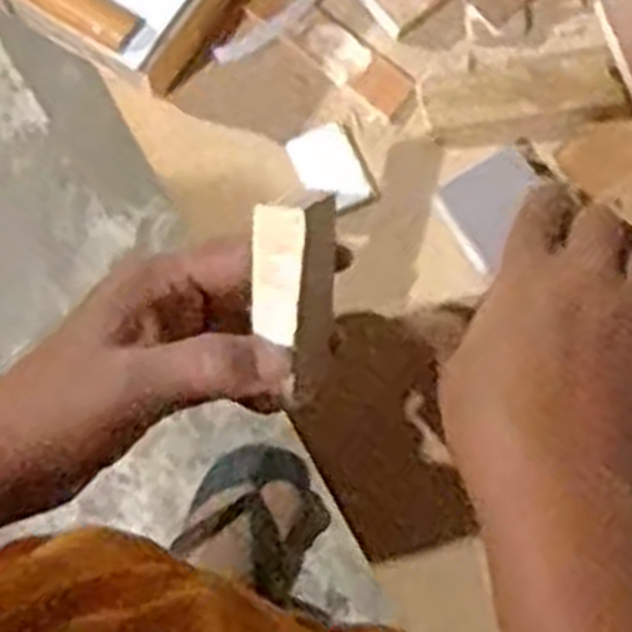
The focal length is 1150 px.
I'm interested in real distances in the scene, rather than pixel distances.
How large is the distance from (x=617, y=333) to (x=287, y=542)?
942 mm

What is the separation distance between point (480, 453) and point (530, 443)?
0.02 metres

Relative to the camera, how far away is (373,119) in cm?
53.3

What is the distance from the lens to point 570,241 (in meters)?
0.45

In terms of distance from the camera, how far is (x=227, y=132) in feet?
1.75

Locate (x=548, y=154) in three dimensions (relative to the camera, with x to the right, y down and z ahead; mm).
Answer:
(107, -74, 522)

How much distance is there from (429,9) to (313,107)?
7.3cm

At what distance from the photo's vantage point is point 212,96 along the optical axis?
0.54m

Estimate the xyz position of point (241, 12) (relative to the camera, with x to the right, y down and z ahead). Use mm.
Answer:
(-36, -145, 541)

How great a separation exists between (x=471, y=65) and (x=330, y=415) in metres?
0.17

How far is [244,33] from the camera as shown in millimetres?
536

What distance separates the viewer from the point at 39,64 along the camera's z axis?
1432 millimetres

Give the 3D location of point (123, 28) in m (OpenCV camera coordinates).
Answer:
(-0.082, -0.122, 0.487)

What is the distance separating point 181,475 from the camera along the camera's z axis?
1.34 metres

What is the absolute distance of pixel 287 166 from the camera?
532 mm

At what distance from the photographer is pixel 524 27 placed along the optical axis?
53.2 centimetres
